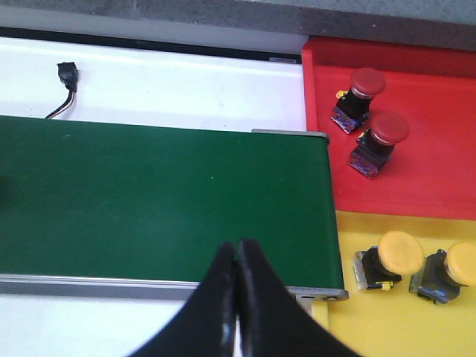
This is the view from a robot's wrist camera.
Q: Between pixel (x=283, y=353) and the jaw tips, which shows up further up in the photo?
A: the jaw tips
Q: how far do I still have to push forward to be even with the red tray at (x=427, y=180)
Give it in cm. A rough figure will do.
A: around 30 cm
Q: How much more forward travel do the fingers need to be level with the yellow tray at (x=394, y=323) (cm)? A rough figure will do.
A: around 18 cm
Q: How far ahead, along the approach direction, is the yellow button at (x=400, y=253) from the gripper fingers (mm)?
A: around 162 mm
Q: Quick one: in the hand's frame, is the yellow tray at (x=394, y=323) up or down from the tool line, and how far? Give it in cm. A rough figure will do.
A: 18 cm down
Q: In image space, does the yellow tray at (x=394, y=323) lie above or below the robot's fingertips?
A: below
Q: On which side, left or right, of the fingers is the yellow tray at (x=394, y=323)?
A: right
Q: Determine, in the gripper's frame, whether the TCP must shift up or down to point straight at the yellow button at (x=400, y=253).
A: down
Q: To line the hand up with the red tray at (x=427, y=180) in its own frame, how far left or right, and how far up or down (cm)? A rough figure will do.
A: 21 cm right, 9 cm down
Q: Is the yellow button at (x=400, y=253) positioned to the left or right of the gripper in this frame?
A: right
